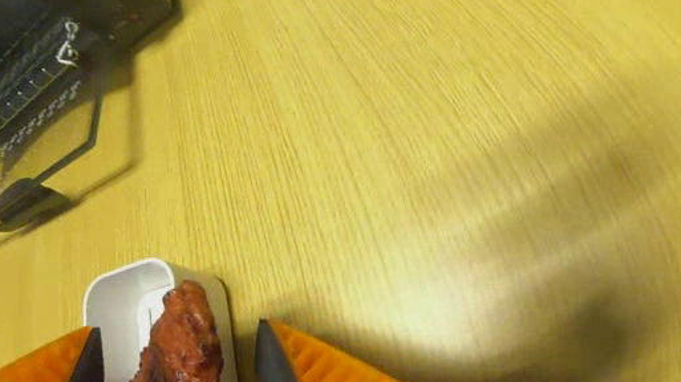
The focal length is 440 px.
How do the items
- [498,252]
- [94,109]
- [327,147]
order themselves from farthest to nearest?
[94,109] → [327,147] → [498,252]

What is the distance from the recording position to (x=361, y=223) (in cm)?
19.9

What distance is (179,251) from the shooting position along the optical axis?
239mm

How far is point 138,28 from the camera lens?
322 millimetres

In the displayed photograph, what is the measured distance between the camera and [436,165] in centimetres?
19.3

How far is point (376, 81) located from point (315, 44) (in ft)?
0.190

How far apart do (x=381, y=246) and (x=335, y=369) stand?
79 mm

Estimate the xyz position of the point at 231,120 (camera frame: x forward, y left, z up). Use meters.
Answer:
(0.263, 0.068, 0.051)

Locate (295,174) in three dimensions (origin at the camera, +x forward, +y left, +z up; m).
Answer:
(0.226, 0.024, 0.010)

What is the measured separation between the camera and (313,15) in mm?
263

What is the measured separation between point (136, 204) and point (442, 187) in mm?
206

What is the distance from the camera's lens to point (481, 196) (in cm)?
17.9

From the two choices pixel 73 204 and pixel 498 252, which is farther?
pixel 73 204

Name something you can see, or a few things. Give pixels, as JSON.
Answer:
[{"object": "meat", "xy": [175, 370]}]

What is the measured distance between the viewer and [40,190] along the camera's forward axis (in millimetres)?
283

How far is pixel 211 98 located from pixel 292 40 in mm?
73

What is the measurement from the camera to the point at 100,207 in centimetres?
29.0
